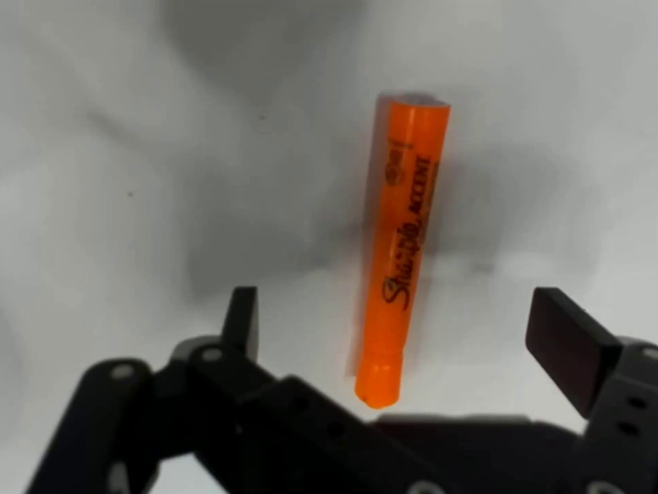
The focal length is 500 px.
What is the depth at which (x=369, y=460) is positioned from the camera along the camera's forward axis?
0.247 ft

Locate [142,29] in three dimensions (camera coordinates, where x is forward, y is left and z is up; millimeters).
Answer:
(147, 56, 65)

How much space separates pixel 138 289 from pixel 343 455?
0.426 feet

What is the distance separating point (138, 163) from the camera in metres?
0.164

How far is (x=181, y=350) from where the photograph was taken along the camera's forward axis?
0.388ft

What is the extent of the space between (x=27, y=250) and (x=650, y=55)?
0.217 metres

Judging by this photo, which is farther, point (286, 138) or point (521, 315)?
point (521, 315)

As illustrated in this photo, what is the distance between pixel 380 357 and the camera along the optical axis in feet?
0.589

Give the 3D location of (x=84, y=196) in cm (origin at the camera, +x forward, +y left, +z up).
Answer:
(16.7, 8.4, 1.7)

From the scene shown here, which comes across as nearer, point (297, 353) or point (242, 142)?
point (242, 142)

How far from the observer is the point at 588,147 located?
0.578 feet

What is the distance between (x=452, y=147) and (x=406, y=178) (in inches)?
1.02

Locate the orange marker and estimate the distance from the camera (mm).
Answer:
(399, 233), 164 mm

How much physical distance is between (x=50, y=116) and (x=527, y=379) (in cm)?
20.7

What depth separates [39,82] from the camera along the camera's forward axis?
0.494ft

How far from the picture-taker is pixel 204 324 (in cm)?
19.3

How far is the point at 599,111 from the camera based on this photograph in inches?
6.75

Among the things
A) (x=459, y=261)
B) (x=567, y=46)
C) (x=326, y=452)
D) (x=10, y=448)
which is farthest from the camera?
(x=10, y=448)
